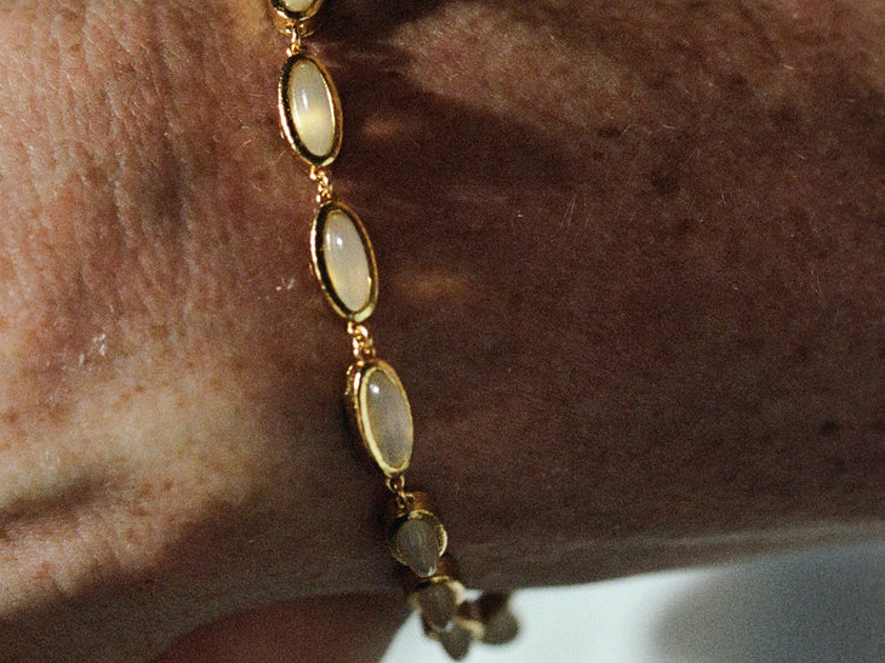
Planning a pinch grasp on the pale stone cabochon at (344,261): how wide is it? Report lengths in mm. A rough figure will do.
5 mm.
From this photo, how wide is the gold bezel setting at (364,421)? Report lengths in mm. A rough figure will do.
5 mm.
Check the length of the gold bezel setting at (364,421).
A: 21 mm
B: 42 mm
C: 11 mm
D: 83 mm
C: 11 mm
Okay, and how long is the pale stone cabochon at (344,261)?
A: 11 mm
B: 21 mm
A: 11 mm
